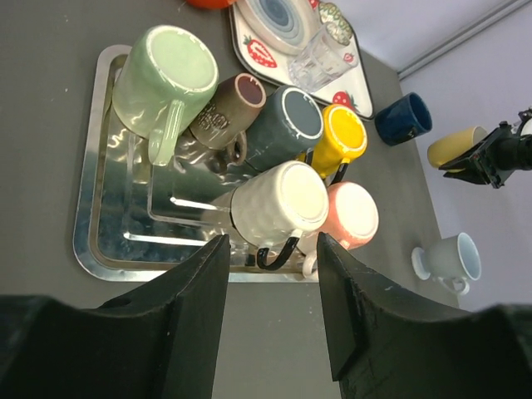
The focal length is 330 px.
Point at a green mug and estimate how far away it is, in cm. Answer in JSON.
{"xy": [167, 82], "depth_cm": 28.7}
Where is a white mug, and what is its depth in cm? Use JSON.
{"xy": [451, 261], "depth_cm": 57.1}
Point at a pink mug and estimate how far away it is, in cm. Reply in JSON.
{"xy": [352, 222], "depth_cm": 38.8}
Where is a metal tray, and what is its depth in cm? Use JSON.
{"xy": [145, 216], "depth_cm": 32.9}
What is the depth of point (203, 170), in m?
0.391
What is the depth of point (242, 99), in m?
0.342
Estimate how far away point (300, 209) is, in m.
0.349
